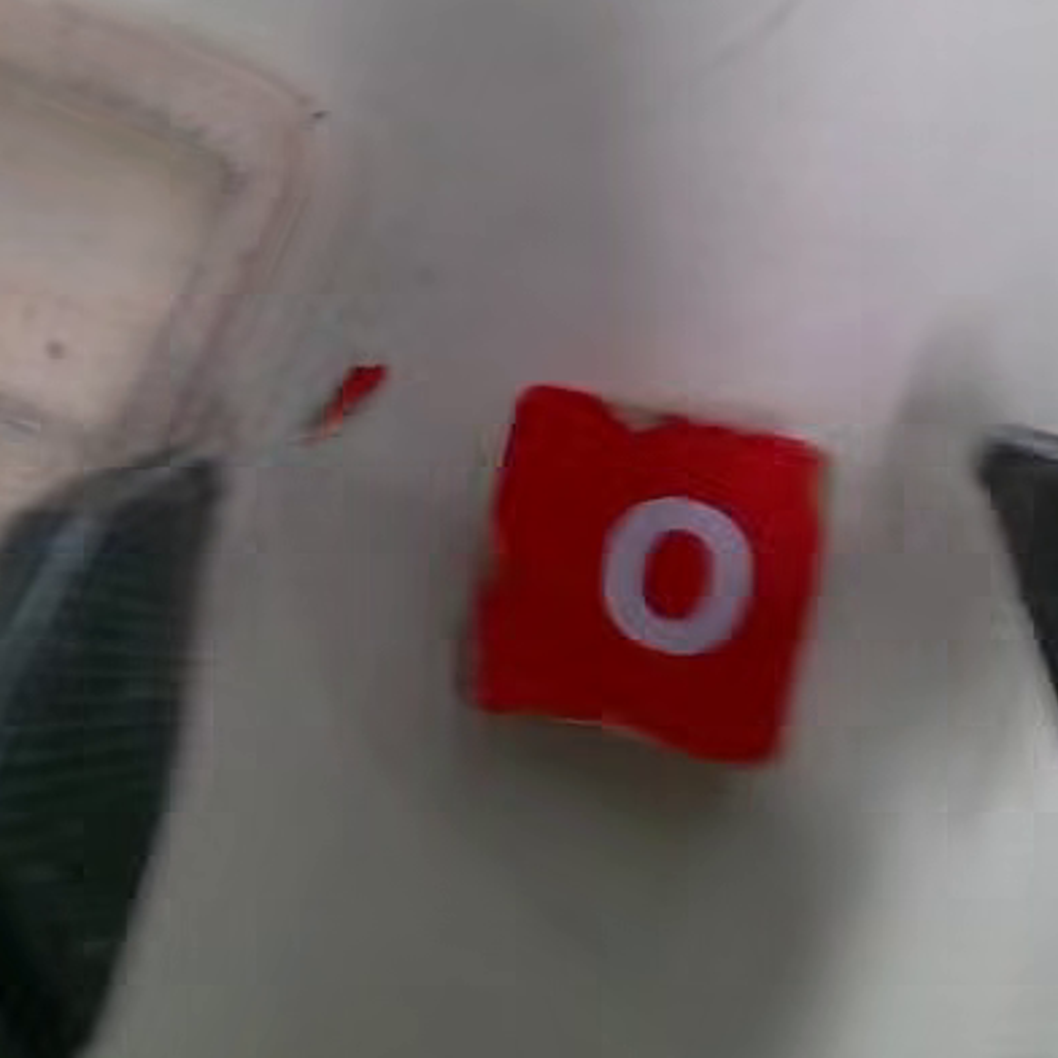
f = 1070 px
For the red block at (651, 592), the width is three centimetres.
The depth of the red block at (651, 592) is ten centimetres.
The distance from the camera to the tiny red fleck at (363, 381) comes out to eleven centimetres.
